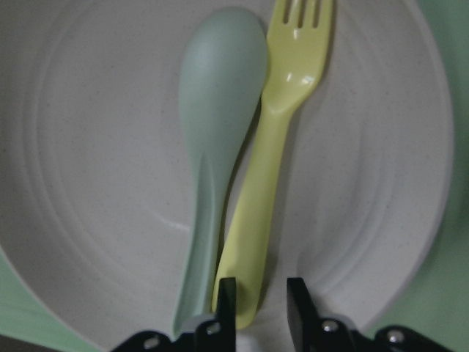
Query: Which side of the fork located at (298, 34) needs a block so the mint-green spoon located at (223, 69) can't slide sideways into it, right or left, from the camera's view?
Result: left
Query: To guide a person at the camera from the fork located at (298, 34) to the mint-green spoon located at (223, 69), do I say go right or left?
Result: left
